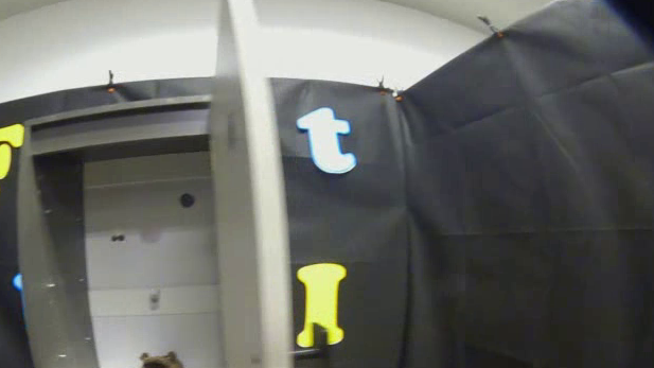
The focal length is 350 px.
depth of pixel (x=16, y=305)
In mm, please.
657
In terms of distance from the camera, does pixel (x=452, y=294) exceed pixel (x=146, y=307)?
yes
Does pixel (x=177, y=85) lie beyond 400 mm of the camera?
yes
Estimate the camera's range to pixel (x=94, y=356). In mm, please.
573
